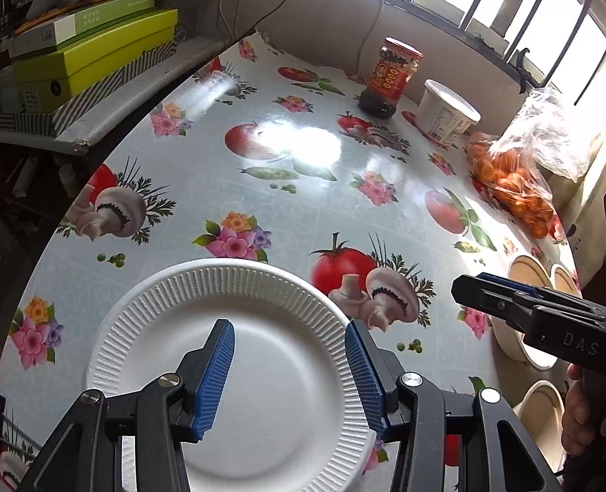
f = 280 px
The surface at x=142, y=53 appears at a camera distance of 13 inches.
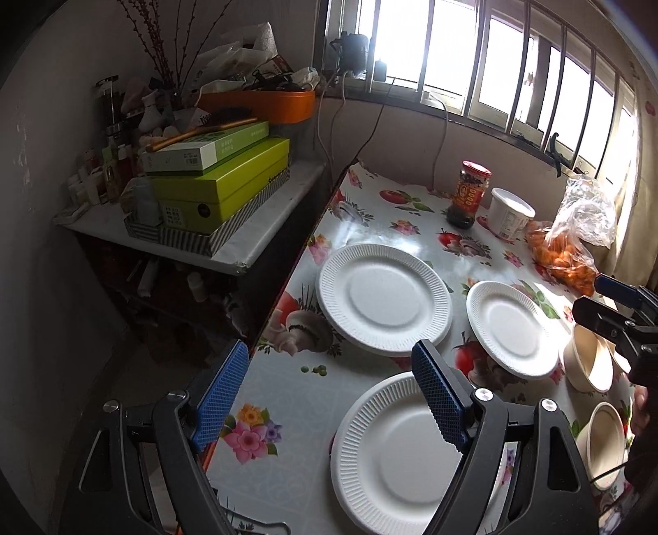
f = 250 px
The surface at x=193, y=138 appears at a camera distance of 14 inches.
